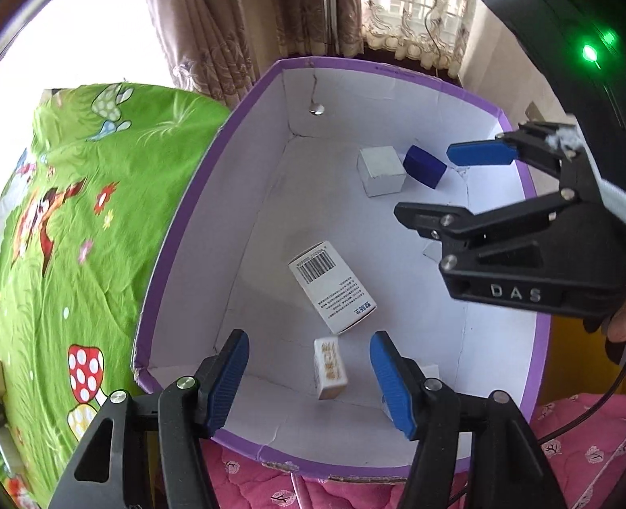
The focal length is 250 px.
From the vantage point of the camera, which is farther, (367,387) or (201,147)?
(367,387)

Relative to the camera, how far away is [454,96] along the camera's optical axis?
0.676 feet

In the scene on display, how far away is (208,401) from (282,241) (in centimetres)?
18.8

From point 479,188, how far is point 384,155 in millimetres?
127

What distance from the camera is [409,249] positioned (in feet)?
0.783

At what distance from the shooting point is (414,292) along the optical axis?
22.3cm

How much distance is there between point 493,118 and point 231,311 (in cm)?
36.8

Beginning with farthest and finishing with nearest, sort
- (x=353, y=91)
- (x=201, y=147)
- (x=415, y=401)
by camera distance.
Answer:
(x=353, y=91)
(x=201, y=147)
(x=415, y=401)

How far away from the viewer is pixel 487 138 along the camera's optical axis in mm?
234

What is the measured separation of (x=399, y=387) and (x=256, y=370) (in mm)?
166

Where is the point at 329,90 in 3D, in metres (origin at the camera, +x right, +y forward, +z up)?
(0.018, 0.235, 0.184)

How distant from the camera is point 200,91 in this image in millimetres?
692

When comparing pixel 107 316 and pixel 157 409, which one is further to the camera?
pixel 107 316

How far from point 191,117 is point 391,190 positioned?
21.4cm

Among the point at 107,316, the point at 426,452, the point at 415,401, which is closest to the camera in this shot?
the point at 426,452

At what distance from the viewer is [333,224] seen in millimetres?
247

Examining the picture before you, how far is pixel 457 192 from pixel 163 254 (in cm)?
32.2

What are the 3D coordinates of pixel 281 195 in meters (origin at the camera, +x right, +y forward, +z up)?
(-0.033, 0.260, 0.064)

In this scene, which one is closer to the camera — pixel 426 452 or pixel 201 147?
pixel 426 452

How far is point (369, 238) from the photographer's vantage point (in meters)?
0.243

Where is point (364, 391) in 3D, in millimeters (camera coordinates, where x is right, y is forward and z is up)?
(46, 194, -121)

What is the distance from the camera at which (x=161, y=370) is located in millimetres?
109

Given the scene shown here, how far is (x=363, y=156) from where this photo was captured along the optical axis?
0.852 ft
